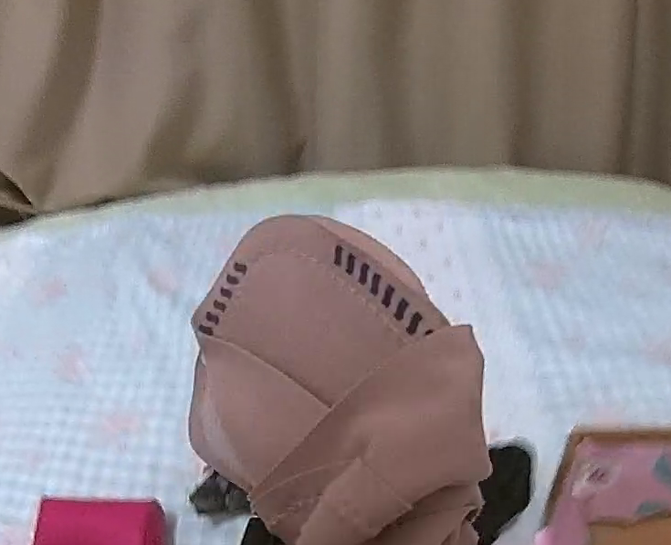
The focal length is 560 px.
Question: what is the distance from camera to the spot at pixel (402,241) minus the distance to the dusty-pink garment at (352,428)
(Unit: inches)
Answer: Around 21.1 in deeper.

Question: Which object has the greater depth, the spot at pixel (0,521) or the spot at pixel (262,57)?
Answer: The farther one is the spot at pixel (262,57).

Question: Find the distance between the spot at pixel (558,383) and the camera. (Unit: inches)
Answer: Somewhere near 17.1 in.

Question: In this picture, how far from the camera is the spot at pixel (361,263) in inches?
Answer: It's about 3.9 in away.

